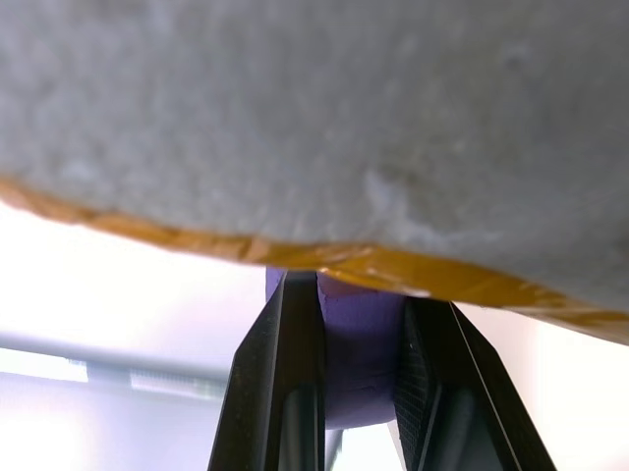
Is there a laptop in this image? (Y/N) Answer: N
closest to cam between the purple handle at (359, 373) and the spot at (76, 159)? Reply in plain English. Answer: The spot at (76, 159), it seems.
